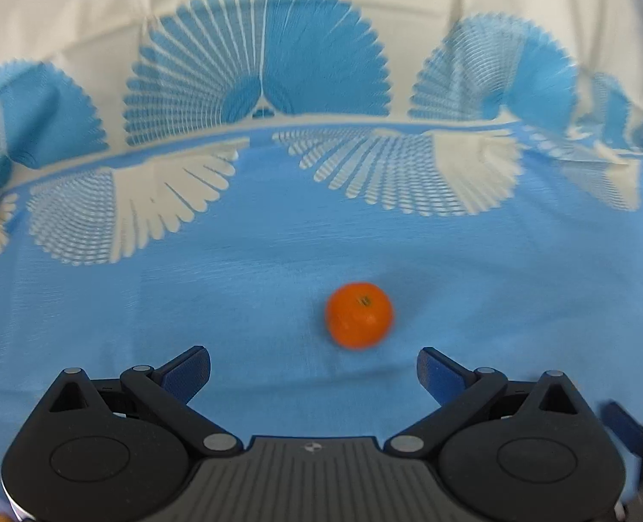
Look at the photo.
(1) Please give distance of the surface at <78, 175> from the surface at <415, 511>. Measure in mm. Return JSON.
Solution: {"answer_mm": 360}
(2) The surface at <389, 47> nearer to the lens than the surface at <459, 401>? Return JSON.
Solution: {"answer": false}
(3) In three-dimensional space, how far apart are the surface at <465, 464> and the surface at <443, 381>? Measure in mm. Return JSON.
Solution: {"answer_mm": 61}
